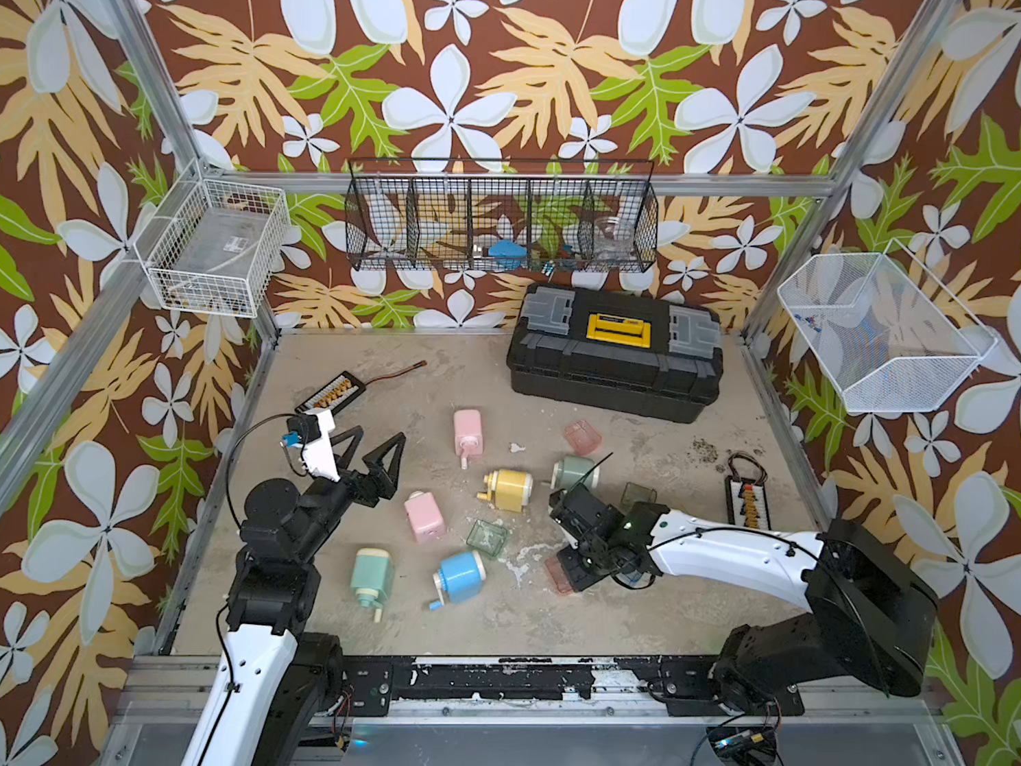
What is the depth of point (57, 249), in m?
0.639
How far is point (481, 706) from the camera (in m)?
0.746
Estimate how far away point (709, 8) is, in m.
0.745
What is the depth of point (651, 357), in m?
0.943
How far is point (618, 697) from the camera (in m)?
0.757
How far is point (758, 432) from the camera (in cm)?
105.4
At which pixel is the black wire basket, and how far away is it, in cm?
(537, 217), 99.2 cm
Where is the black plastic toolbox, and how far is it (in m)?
(641, 354), 0.954 m
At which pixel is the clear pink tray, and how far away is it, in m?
(583, 439), 1.035 m
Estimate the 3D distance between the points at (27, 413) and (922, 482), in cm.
121.4
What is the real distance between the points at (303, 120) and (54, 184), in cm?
38.9
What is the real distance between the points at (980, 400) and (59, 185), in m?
1.243
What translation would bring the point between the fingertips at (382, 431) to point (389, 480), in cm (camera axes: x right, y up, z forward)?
2.2, -5.7, -6.6
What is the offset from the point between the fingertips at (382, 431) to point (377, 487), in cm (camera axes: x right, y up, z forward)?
0.7, -6.6, -6.5
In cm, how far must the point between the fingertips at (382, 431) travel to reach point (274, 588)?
24.3
